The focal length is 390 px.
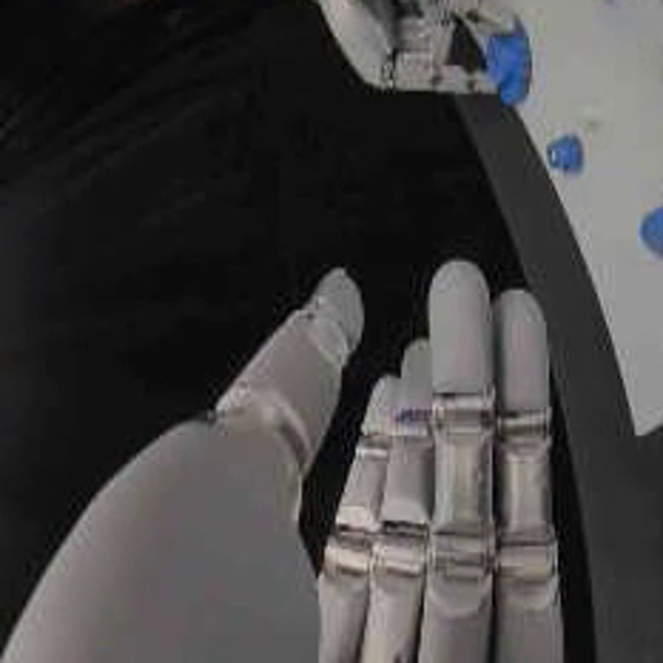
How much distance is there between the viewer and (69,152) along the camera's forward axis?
50.19 inches

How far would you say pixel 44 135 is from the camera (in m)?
1.349

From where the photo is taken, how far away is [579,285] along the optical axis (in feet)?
0.938

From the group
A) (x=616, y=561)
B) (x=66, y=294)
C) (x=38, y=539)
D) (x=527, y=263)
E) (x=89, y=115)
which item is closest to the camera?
(x=616, y=561)

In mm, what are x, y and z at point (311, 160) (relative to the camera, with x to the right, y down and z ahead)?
(-40, -324, 917)

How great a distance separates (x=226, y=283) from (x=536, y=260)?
63.6 cm

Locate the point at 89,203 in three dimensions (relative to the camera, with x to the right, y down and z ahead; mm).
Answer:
(-740, -368, 1098)

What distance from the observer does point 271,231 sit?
0.859m

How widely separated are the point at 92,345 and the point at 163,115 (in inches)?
26.23

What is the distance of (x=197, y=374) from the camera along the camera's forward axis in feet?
2.482

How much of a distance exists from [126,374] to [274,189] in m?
0.477

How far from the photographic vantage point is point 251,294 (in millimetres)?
804

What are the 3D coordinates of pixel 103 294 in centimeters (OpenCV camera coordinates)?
(-57.9, -10.4, 91.9)

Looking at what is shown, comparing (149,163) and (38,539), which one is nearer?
(38,539)

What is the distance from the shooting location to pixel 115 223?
1.017 meters

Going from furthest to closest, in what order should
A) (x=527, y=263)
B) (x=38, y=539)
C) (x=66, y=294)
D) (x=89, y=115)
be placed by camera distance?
(x=89, y=115), (x=66, y=294), (x=38, y=539), (x=527, y=263)

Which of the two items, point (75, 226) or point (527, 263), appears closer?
point (527, 263)

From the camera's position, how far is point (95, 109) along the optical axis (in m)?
1.338

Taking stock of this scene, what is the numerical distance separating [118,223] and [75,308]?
0.749 ft

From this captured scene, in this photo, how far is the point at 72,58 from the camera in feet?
4.014

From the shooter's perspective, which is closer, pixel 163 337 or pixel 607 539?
pixel 607 539

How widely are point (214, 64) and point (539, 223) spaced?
121.2 centimetres

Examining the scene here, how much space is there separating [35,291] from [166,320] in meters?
0.587
